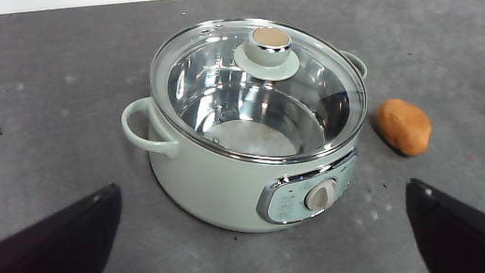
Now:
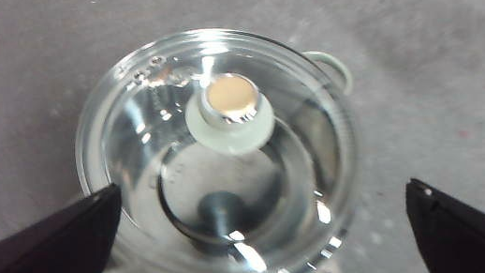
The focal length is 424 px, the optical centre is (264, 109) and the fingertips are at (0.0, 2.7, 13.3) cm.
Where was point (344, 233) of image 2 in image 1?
[341, 160]
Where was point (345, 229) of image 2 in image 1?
[345, 161]
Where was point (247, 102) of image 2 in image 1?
[281, 44]
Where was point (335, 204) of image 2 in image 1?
[339, 140]
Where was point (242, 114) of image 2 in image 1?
[276, 48]
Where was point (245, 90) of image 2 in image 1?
[281, 37]
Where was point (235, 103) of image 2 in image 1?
[272, 43]
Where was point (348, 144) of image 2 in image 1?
[357, 108]
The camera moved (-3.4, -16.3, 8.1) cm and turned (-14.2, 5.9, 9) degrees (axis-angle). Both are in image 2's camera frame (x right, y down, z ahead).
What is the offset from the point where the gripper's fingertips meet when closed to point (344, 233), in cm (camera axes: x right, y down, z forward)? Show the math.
Match in image 1: (341, 160)
Lens distortion: small
Corrected for the turn = (341, 160) rotated by (14.2, -5.9, -9) degrees = (295, 46)
Shift in y = 46 - 233 = -187 px
Pixels from centre = 46 - 109 = -63 px
Depth = (focal length * move down - pixels from centre * move ahead) / shift = (424 * (-16.3) - (-63) * 8.1) / (-187) = (-6911.2 - (-510.3)) / (-187) = -6400.9 / (-187) = 34.2 cm
Right of the camera = (x - centre x) * depth / focal length = (344 - 264) * 34.2 / 424 = 6.5 cm
Down from the camera = (y - centre y) * depth / focal length = (233 - 109) * 34.2 / 424 = 10.0 cm
Offset = (right, down, depth) - fingertips = (6.5, 10.0, 34.2) - (0.0, 2.7, 13.3) = (6.5, 7.3, 20.9) cm
If I closed now, would that point be between the fingertips? no
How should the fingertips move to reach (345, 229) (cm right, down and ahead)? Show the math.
Match in image 1: (345, 161)
Lens distortion: small
Corrected for the turn = (345, 161) rotated by (14.2, -5.9, -9) degrees = (299, 46)
Shift in y = 46 - 229 = -183 px
Pixels from centre = 46 - 109 = -63 px
Depth = (focal length * move down - pixels from centre * move ahead) / shift = (424 * (-16.3) - (-63) * 8.1) / (-183) = (-6911.2 - (-510.3)) / (-183) = -6400.9 / (-183) = 35.0 cm
Right of the camera = (x - centre x) * depth / focal length = (345 - 264) * 35.0 / 424 = 6.7 cm
Down from the camera = (y - centre y) * depth / focal length = (229 - 109) * 35.0 / 424 = 9.9 cm
Offset = (right, down, depth) - fingertips = (6.7, 9.9, 35.0) - (0.0, 2.7, 13.3) = (6.7, 7.2, 21.7) cm
If I closed now, would that point be between the fingertips? no
